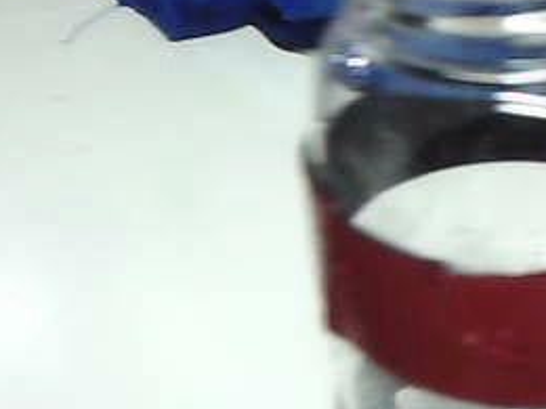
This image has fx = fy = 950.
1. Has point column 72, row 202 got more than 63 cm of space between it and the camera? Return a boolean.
false
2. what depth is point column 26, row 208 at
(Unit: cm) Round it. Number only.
34
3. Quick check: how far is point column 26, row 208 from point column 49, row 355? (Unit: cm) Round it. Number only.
8
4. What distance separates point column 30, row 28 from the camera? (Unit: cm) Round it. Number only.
49
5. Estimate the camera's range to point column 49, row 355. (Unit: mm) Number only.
266
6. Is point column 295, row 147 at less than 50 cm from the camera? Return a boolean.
true
